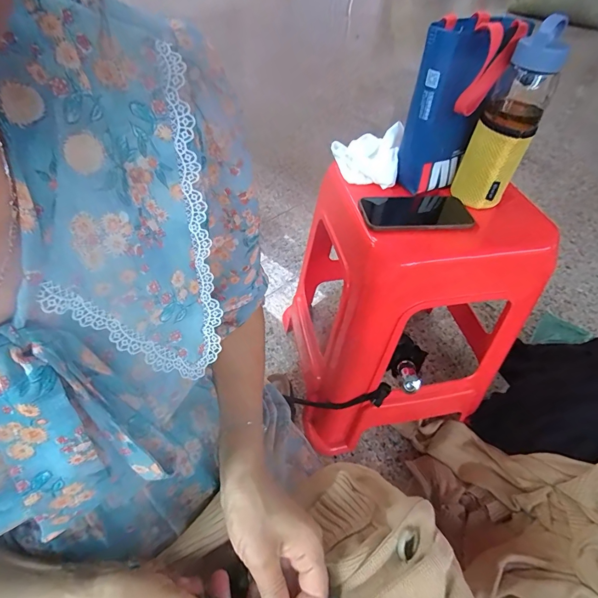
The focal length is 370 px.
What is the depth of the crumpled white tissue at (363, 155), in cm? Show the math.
Opposite edges: (330, 148), (399, 148)
Actual size ≈ 11.4 cm
Size in the image = 399 − 330 = 69 px
Depth = focal length × actual size / size in the image = 370 × 11.4 / 69 = 61.1 cm
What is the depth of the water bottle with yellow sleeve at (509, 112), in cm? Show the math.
Opposite edges: (559, 14), (469, 207)
Actual size ≈ 29.8 cm
Size in the image = √((559 − 469)² + (207 − 14)²) = 213 px
Depth = focal length × actual size / size in the image = 370 × 29.8 / 213 = 51.8 cm
